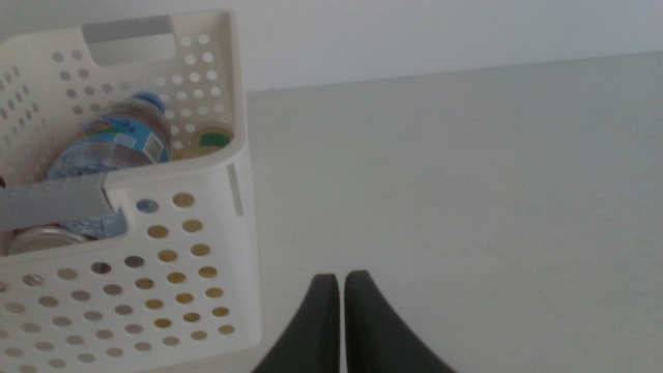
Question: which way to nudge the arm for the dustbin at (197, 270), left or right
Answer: Left, as far as I can tell.

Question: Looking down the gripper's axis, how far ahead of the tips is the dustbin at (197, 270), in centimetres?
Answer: 10.9 centimetres forward.

